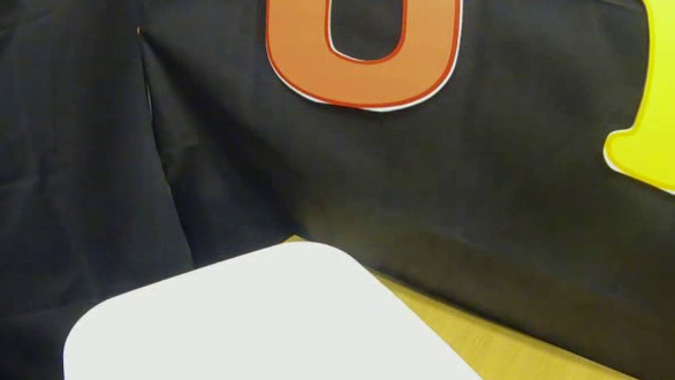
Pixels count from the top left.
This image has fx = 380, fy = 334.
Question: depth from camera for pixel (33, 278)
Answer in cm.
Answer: 58.2 cm.

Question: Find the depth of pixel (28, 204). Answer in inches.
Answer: 21.9 in.

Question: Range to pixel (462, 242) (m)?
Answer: 0.437 m.

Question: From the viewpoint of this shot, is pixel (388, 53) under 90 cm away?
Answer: Yes.

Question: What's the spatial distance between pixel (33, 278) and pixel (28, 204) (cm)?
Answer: 19.3 cm.

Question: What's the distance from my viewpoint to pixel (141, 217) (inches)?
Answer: 27.6 in.

